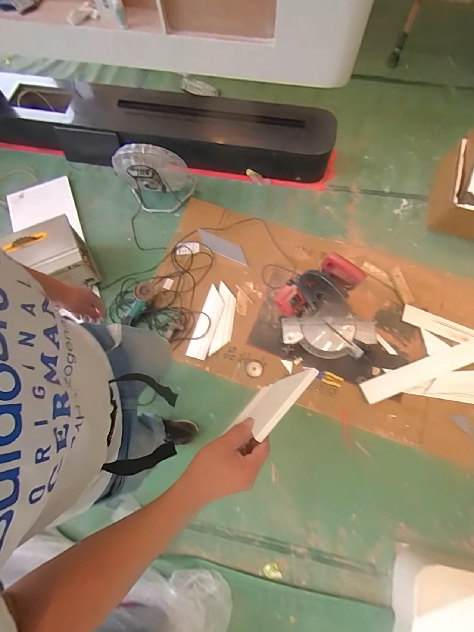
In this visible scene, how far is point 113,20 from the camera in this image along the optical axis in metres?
1.272

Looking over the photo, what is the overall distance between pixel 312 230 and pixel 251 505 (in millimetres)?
1481

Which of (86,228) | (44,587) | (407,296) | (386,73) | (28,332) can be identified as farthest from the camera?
(386,73)

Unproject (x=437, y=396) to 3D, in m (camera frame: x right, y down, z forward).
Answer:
(0.931, 0.376, 1.391)

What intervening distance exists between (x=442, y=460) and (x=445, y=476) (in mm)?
60

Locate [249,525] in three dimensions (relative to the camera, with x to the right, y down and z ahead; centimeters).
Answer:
(5.4, 88.5, 126.1)

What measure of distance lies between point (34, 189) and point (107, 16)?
1015mm

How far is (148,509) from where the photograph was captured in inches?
15.53

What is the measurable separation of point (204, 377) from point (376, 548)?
0.999 m

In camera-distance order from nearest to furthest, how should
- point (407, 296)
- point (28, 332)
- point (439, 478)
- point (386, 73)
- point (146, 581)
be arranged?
point (28, 332) → point (146, 581) → point (439, 478) → point (407, 296) → point (386, 73)

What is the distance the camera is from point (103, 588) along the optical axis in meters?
0.328

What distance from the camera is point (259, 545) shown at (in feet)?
4.059

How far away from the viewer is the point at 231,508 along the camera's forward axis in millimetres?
1287

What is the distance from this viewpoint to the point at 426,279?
1.588 meters

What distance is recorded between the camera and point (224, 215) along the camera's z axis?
1.762 metres

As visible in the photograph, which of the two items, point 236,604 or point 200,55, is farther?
point 200,55

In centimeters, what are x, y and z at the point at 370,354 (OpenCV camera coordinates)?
(64.0, 18.5, 143.1)

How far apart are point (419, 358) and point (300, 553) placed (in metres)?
1.017

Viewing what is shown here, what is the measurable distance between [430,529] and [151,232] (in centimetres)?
196.4

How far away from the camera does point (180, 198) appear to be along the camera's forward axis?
177.3 centimetres

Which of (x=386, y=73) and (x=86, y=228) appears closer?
(x=86, y=228)

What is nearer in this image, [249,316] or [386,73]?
[249,316]

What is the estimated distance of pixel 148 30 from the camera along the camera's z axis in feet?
4.195
